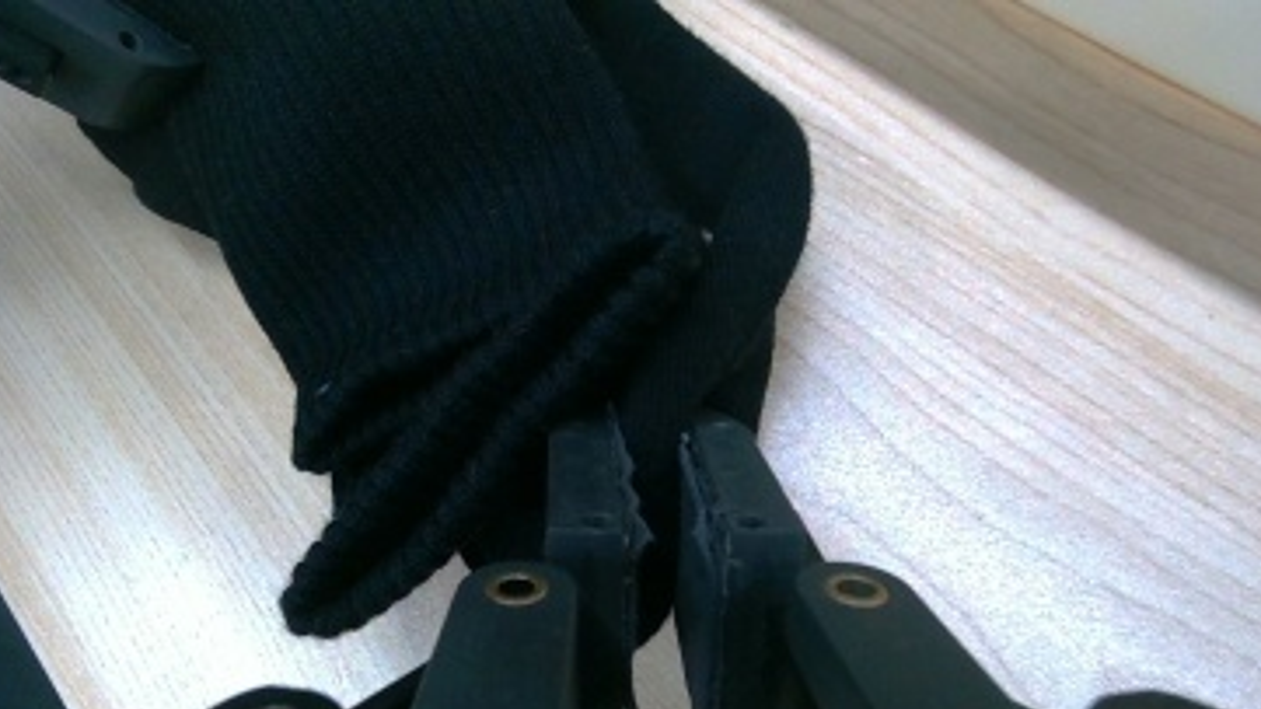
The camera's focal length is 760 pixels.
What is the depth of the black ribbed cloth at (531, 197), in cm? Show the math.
True size ≈ 8.2 cm
Endpoints: (253, 310), (772, 101)
Size in the image = sqrt((772 - 253)^2 + (310 - 101)^2) = 560 px
Depth = focal length * true size / size in the image = 760 * 8.2 / 560 = 11.1 cm
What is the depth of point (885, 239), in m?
0.128
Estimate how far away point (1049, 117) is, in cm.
12.6
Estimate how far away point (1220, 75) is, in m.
0.111
